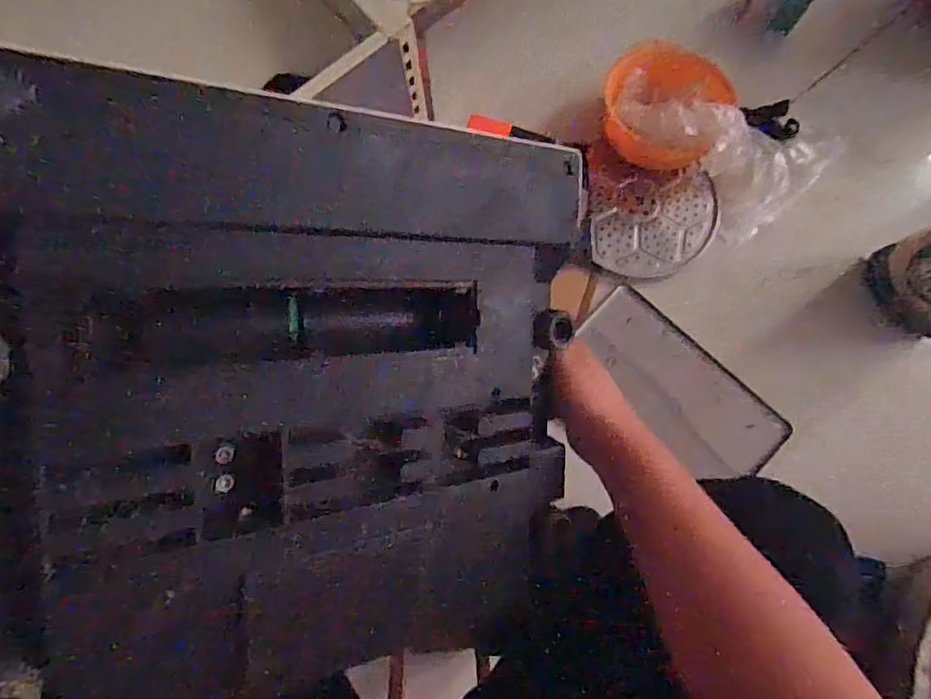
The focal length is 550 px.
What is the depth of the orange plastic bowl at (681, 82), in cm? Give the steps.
Edges: (603, 103), (737, 103)
True span ≈ 20.2 cm
Span in the image = 737 − 603 = 134 px
Distance from the camera = focal length × true span / span in the image = 550 × 20.2 / 134 = 82.9 cm
